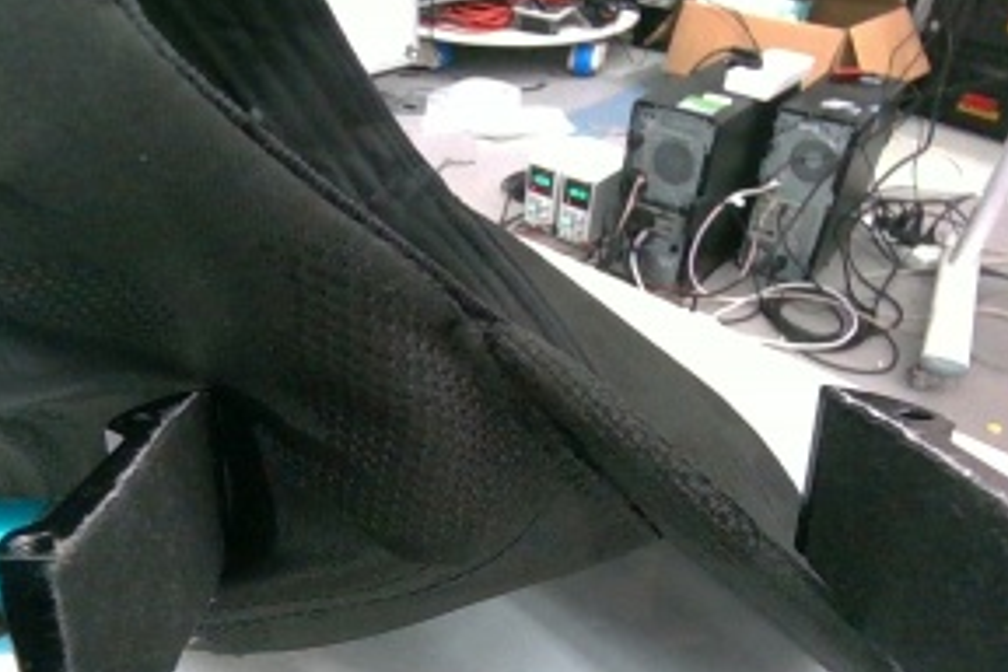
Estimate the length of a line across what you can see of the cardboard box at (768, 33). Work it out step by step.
Actual size ≈ 68.0 cm
Opposite edges: (673, 33), (915, 33)
Apparent size = 915 - 673 = 242 px
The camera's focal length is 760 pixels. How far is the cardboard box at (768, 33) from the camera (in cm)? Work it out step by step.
Distance from the camera = focal length * actual size / apparent size = 760 * 68.0 / 242 = 213.6 cm
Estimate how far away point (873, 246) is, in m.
1.738
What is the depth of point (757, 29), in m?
2.154
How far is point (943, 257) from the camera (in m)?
1.596
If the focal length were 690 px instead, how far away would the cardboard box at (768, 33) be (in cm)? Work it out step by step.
Distance from the camera = focal length * actual size / apparent size = 690 * 68.0 / 242 = 193.9 cm
